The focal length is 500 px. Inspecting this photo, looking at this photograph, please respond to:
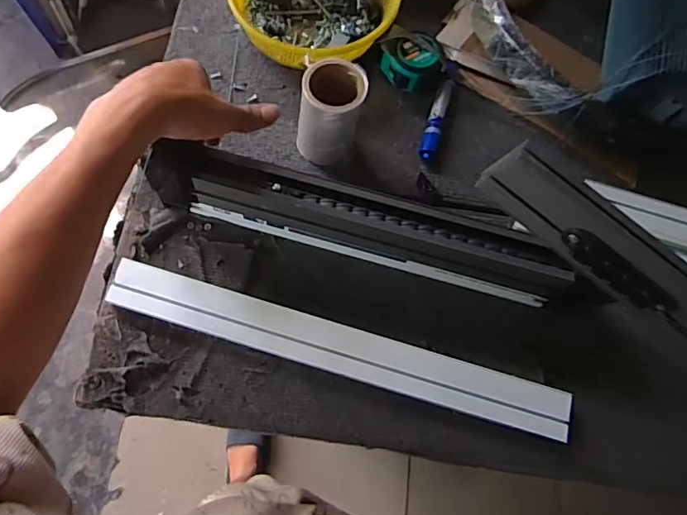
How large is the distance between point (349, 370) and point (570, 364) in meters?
0.223

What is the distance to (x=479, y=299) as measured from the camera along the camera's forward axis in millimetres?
553

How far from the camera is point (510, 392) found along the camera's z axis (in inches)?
20.40

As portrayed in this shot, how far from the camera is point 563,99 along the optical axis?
1.947 feet

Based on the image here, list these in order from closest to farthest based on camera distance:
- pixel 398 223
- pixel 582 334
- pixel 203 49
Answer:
pixel 398 223 → pixel 582 334 → pixel 203 49

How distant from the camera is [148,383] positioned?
475 millimetres

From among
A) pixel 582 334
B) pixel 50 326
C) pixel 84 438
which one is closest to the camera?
pixel 50 326

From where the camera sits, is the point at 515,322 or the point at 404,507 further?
the point at 404,507

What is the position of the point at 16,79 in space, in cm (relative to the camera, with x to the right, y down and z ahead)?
(-138.8, -75.6, 198.0)

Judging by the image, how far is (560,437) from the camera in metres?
0.504

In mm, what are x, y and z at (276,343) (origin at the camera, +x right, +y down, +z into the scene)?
(-68, 86, 499)

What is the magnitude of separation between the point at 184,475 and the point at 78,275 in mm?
1336

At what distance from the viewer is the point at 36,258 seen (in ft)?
0.991

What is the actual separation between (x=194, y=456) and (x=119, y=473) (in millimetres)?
226

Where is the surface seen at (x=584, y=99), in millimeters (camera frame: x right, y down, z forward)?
(258, -172, 578)

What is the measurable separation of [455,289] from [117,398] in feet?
1.184

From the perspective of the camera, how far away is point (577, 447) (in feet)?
1.721

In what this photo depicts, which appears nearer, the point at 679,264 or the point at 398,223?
the point at 679,264

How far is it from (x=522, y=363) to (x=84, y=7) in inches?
96.18

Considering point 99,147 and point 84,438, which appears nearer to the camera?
point 99,147

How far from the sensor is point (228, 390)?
484 mm

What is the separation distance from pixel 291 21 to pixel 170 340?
1.354 feet

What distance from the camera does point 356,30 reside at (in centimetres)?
62.1
